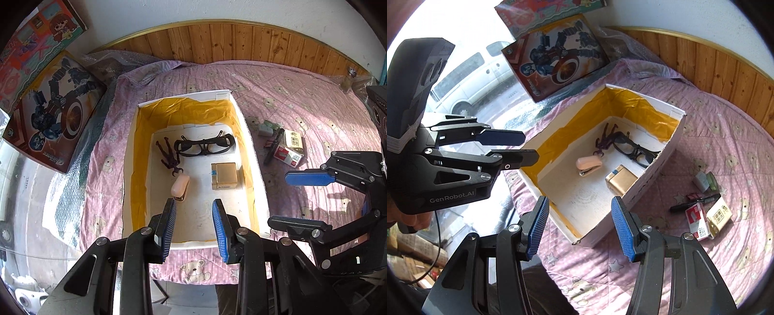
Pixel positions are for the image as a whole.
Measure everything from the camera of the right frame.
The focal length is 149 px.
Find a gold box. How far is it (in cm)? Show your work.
Position in the image: (620, 180)
Edges: (611, 190), (628, 170)
Size in the image = sqrt((628 - 611)^2 + (190 - 170)^2) = 26 px
Physical size: about 5.1 cm
Distance from the camera = focal length * physical size / size in the image = 149 * 5.1 / 26 = 29.2 cm
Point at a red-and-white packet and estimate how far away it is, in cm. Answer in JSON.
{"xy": [697, 222], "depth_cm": 19.3}
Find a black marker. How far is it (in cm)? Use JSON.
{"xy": [695, 202], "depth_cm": 22.2}
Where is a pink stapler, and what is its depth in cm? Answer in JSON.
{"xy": [589, 163], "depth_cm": 33.6}
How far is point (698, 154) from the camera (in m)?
0.291
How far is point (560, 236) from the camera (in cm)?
28.4
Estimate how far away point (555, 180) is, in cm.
37.3
